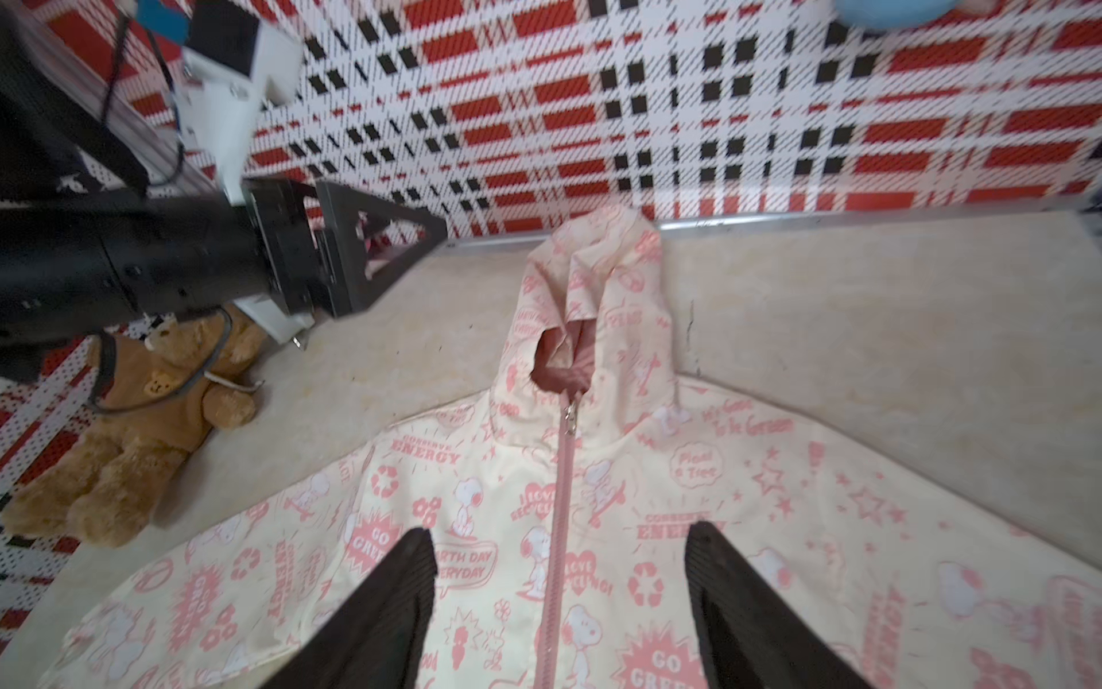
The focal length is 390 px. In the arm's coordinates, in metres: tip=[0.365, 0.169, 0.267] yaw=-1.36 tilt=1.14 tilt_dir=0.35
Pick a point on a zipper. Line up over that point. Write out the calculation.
Zipper: at (563, 506)
Where the gripper would land: (651, 624)
Offset right in the picture ≈ -0.066 m
Offset up in the picture ≈ 0.083 m
Picture right, in the arm's axes = (cos(yaw), sin(yaw)) = (cos(-1.36), sin(-1.36)) = (0.209, -0.978)
Picture up, in the arm's axes = (-sin(yaw), cos(yaw)) = (0.978, 0.209)
Move = offset right × picture right + offset up × picture up = -0.066 × (0.209, -0.978) + 0.083 × (0.978, 0.209) = (0.067, 0.082) m
New position = tip + move = (0.365, 0.169) + (0.067, 0.082) = (0.432, 0.251) m
Distance to move = √(0.067² + 0.082²) = 0.106 m
Lined up before the move (within 0.02 m)? 0.106 ≥ 0.02, so no
